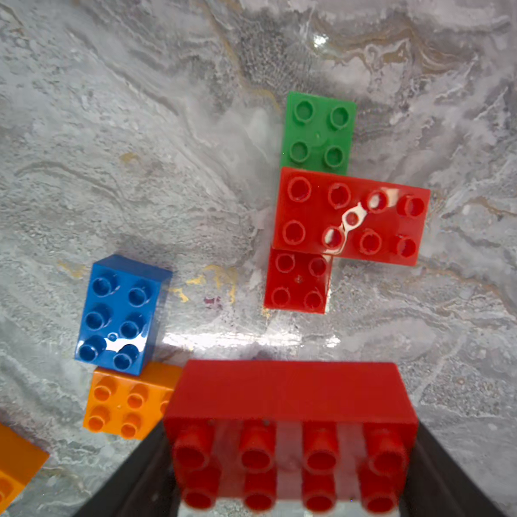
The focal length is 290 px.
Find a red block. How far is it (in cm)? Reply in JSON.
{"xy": [344, 216], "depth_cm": 12.1}
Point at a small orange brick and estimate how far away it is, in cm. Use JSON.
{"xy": [126, 401], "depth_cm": 14.7}
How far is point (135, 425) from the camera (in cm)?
15.0
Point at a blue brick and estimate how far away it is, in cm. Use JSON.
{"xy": [129, 286], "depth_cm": 13.9}
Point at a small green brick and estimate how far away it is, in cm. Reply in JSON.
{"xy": [318, 132], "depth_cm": 13.2}
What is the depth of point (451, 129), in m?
0.156
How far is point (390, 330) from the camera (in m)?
0.175
